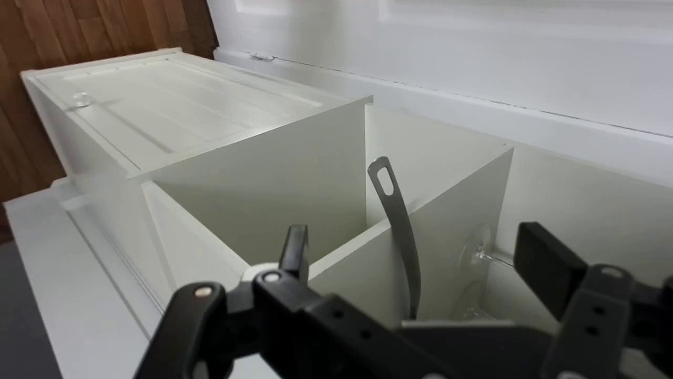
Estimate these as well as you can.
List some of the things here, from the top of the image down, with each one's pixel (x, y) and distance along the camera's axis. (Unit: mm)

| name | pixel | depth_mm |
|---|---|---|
| white cabinet | [195, 169] | 466 |
| metal kitchen utensil | [394, 207] | 327 |
| clear wine glass | [478, 253] | 513 |

